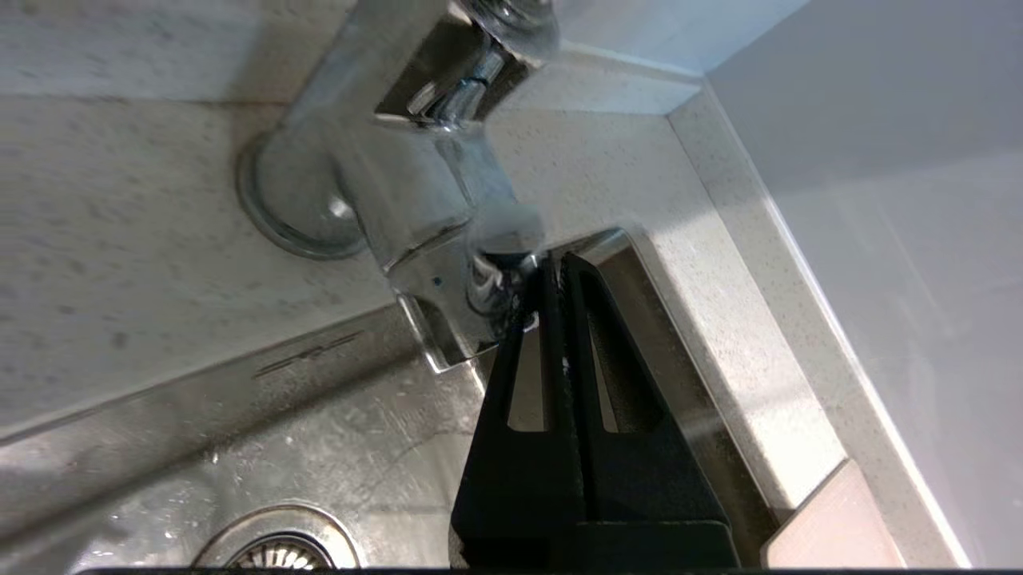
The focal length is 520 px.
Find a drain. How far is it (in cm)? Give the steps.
Position in the image: (285, 537)
Edge pixels: (217, 535), (348, 538)
Size in pixels = sqrt((348 - 217)^2 + (538 - 535)^2) = 131 px
True size ≈ 8.6 cm
Depth = focal length * true size / size in pixels = 520 * 8.6 / 131 = 34.1 cm
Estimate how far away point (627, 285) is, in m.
0.412
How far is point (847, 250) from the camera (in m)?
0.481
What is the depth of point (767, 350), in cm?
45.8
